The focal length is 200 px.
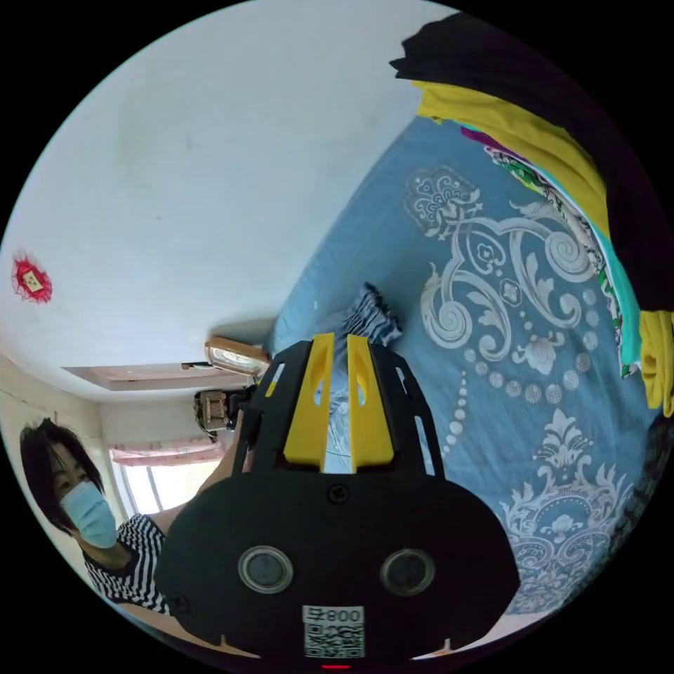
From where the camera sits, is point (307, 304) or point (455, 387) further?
point (307, 304)

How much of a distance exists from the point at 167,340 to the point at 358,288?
1019 millimetres

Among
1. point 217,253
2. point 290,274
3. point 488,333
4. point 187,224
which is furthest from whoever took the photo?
point 290,274

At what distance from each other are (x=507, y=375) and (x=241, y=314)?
858 millimetres

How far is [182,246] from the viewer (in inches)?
14.96

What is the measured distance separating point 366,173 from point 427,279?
11.12 inches

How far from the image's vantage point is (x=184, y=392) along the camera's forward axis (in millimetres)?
2037

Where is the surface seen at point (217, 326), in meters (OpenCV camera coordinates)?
(-0.554, -0.080, 0.799)

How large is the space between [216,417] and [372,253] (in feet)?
8.623

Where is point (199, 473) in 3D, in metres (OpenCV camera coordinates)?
(-2.360, 2.188, 2.394)

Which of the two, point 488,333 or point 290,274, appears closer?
point 488,333

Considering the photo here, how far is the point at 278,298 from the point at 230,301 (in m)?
0.183

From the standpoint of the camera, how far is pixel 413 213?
0.244 meters

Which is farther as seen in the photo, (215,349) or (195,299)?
(215,349)

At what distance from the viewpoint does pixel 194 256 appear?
423mm

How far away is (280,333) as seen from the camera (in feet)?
2.590

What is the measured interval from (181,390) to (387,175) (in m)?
2.735

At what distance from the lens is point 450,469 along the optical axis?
21.7 cm

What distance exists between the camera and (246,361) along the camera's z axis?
1.004 m

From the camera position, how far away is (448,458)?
0.724 ft

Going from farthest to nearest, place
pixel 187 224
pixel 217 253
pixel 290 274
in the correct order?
pixel 290 274 → pixel 217 253 → pixel 187 224

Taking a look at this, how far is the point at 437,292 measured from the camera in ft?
0.767

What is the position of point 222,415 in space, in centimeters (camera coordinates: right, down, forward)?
(-147.7, 91.2, 215.0)
